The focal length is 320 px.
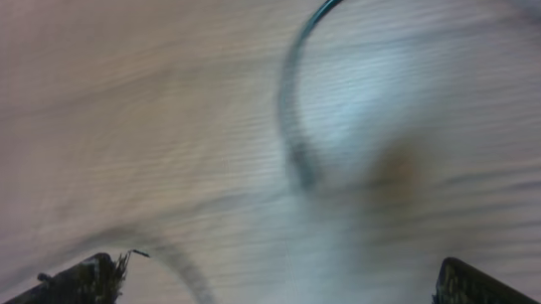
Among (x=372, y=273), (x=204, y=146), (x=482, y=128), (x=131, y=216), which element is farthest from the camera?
(x=131, y=216)

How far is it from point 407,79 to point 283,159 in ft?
0.31

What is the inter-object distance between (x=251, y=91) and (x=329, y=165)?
0.247ft

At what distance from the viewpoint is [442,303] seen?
0.09 m

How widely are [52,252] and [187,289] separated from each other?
0.465ft

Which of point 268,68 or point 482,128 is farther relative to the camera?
point 268,68

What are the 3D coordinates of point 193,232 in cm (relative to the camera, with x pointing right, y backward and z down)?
(-5.9, -25.2, 6.3)

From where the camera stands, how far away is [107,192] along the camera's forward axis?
275 millimetres

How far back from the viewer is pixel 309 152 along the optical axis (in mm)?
219

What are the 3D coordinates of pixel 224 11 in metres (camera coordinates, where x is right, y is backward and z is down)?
(-0.032, -0.230, -0.100)

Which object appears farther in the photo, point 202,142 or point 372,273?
point 202,142

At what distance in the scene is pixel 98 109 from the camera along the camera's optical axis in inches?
10.67

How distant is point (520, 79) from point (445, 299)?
0.15 m

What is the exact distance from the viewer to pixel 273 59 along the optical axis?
8.72 inches

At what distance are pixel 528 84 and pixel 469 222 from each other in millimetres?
86

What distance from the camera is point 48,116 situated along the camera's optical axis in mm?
289

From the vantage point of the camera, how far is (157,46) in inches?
9.81

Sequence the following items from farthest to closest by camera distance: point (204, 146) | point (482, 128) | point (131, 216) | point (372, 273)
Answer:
point (131, 216)
point (204, 146)
point (372, 273)
point (482, 128)

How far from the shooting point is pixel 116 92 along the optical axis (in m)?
0.26

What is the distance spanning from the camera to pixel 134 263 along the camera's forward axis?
272mm

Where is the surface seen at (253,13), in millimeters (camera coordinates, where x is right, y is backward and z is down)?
(-12, -224, -96)

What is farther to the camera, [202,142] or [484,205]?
[202,142]
